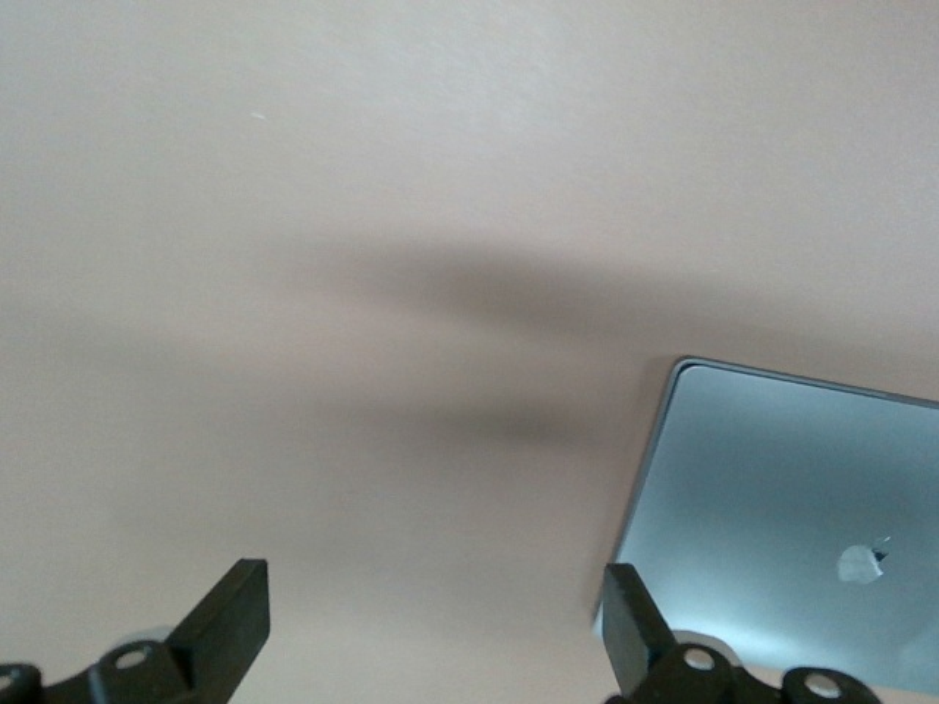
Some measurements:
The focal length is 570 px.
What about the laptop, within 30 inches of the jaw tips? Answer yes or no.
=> yes
